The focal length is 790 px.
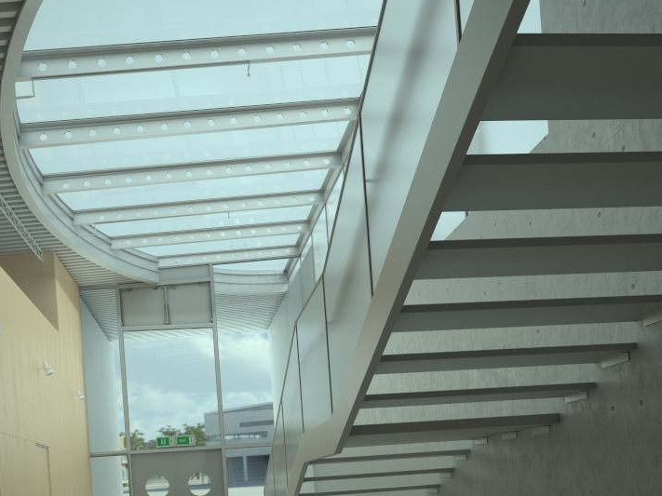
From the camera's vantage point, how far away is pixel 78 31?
8766 mm

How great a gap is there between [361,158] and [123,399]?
13.2m

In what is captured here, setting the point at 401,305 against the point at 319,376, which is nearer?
the point at 401,305

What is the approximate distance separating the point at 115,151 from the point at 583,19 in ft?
25.4

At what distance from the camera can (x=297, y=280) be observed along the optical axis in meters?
17.7

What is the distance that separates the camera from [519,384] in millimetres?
6110

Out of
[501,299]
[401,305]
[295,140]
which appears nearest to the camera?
[401,305]

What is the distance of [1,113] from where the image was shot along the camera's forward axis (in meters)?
8.89

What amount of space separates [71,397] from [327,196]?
5813mm

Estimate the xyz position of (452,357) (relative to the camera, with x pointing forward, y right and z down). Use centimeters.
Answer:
(437, 66, 59)

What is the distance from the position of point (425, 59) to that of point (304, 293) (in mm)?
13899

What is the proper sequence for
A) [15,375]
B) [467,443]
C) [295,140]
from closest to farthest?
[467,443]
[15,375]
[295,140]

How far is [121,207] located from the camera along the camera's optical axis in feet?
45.7

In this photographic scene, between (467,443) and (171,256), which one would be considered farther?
(171,256)

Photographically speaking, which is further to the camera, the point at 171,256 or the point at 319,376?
the point at 171,256

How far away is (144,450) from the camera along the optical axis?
1606 centimetres

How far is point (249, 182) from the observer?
1376 centimetres

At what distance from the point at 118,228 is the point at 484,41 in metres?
13.1

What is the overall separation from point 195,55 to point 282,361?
29.2 feet

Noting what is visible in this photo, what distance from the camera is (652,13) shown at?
4695 mm

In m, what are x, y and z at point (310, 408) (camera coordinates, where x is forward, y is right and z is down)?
(6.37, -0.16, 1.26)

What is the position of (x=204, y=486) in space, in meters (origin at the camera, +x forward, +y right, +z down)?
(16.12, -2.68, 4.91)

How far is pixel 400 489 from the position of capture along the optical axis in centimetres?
786
